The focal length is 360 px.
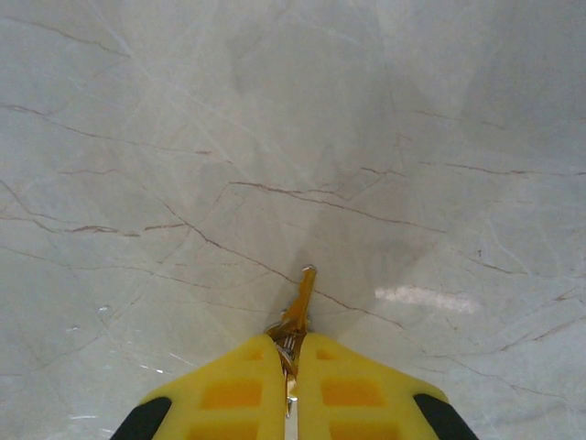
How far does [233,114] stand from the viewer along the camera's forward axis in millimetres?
74

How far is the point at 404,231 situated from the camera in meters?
0.082

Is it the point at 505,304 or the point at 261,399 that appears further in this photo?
the point at 505,304

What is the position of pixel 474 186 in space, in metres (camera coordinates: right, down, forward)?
(0.041, -0.008, 0.078)

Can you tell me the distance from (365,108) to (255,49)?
2.5 centimetres

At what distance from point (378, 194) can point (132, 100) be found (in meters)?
0.056

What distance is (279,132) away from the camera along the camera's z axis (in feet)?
0.247

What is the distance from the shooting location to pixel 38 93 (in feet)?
0.243

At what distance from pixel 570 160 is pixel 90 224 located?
10.8cm

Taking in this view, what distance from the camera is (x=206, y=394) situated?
2.59 inches

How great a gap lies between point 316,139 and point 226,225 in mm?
28

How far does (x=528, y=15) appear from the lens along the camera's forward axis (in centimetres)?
6.6

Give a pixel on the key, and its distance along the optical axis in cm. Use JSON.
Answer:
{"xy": [301, 301], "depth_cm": 8.9}

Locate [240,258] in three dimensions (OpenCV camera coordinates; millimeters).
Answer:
(-11, 9, 86)

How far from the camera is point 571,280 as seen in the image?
85mm

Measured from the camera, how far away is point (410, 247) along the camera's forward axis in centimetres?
8.4
